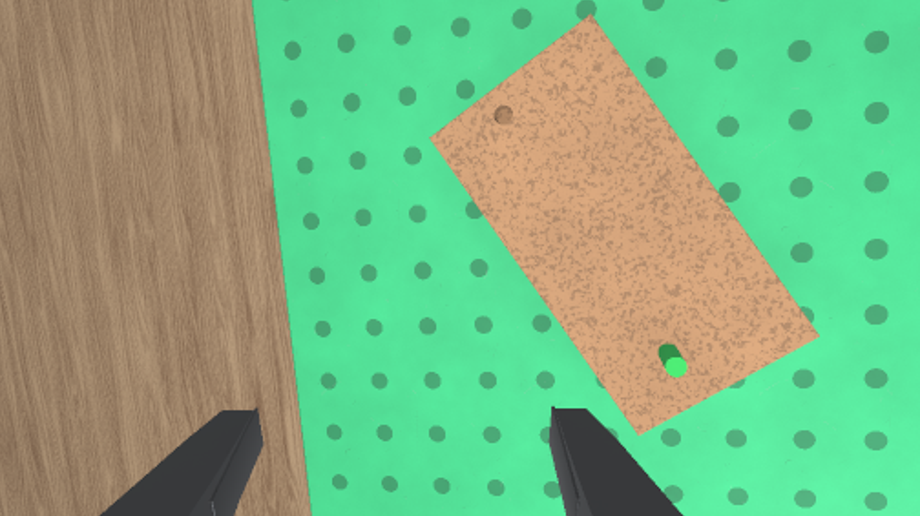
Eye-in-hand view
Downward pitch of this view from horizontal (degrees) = 76
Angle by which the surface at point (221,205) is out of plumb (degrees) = 90
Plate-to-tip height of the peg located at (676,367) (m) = 0.024
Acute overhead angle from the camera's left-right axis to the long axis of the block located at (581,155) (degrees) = 54
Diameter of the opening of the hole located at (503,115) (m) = 0.011
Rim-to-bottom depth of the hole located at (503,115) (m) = 0.016
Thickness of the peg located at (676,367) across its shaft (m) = 0.011
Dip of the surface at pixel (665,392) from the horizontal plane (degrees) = 0
